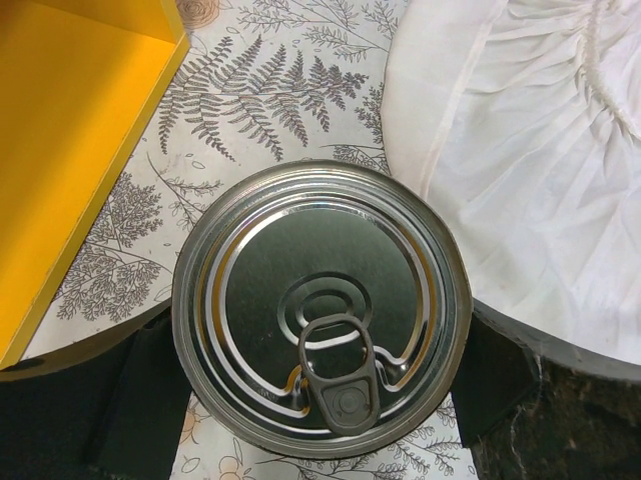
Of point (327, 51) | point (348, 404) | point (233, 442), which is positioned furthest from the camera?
point (327, 51)

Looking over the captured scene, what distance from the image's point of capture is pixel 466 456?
201mm

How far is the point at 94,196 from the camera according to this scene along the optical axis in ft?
0.724

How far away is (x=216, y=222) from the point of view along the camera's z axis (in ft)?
0.325

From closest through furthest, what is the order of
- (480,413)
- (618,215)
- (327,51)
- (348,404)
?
1. (348,404)
2. (480,413)
3. (618,215)
4. (327,51)

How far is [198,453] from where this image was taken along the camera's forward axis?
19.5cm

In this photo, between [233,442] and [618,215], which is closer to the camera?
[233,442]

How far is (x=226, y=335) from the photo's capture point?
9.4cm

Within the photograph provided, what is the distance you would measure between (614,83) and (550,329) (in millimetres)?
170

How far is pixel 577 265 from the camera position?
0.232 m

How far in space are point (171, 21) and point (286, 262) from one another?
221mm

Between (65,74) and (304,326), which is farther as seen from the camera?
(65,74)

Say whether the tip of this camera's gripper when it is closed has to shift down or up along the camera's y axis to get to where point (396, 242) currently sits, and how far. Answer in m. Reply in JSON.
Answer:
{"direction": "up", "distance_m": 0.019}

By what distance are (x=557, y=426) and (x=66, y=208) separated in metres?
0.243

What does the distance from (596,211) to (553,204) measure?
27mm

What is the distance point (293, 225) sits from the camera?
0.326 ft

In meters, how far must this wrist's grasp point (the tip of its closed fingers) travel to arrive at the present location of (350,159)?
0.125

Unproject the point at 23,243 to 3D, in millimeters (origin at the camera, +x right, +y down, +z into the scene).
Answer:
(-162, -1, 209)

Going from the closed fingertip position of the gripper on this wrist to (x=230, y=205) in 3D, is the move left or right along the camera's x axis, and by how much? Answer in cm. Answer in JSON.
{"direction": "left", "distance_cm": 2.3}

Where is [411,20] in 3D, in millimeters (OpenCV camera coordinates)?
(62, -159, 275)

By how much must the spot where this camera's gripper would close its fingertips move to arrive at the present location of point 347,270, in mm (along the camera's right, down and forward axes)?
(6, -12, -51)

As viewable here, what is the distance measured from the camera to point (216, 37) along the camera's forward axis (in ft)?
0.897

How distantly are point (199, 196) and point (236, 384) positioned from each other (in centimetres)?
16.6

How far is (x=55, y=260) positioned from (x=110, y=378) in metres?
0.159

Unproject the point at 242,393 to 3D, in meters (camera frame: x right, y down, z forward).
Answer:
(-0.019, 0.035, 0.092)

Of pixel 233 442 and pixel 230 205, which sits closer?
pixel 230 205

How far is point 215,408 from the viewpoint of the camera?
0.093 meters
